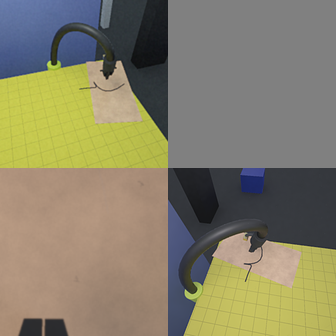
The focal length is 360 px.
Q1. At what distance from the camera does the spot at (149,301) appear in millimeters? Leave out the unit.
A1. 190

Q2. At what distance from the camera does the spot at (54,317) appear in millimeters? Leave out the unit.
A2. 178

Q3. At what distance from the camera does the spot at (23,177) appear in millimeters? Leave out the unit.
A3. 185

